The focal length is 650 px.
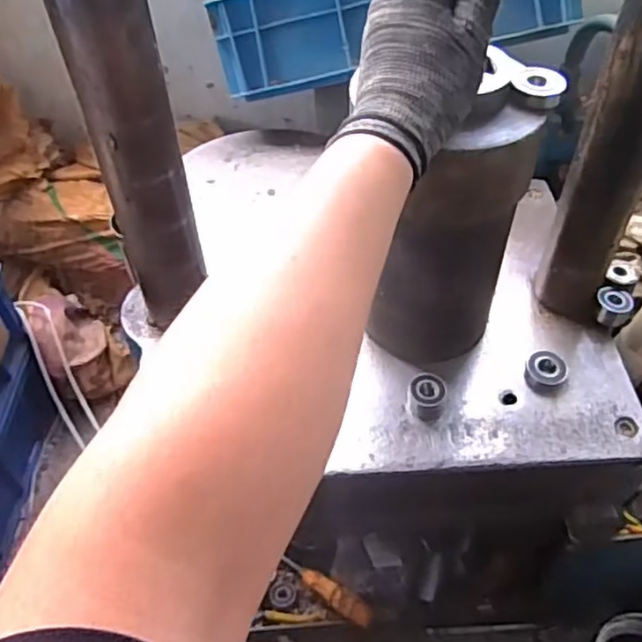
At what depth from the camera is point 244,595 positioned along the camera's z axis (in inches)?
9.99

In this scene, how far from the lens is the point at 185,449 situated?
234 mm

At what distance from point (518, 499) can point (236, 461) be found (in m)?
0.645

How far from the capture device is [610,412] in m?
0.581

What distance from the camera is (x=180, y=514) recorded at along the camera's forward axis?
0.226 m

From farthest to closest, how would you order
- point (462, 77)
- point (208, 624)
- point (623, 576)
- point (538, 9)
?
1. point (623, 576)
2. point (538, 9)
3. point (462, 77)
4. point (208, 624)

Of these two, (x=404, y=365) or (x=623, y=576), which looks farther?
(x=623, y=576)

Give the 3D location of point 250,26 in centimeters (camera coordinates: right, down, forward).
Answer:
(-8.3, -35.3, 74.9)

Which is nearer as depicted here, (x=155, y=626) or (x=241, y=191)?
(x=155, y=626)

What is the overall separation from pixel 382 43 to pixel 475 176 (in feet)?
0.386

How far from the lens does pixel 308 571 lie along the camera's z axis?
901mm

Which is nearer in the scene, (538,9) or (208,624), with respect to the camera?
(208,624)

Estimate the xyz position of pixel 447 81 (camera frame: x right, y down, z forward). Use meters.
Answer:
(0.075, -0.141, 0.365)

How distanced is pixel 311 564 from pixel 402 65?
75.1 cm

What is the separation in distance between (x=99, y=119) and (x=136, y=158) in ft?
0.136

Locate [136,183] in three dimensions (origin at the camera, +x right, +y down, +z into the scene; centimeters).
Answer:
(-14.6, -11.1, 51.9)

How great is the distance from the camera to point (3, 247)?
3.459ft

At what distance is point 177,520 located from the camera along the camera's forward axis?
22.4cm

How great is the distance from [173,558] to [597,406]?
474 mm

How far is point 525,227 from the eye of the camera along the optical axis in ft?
2.394

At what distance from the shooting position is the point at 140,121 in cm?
48.0

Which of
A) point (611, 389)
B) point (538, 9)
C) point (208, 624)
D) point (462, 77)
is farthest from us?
point (538, 9)

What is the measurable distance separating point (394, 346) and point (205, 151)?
1.236ft
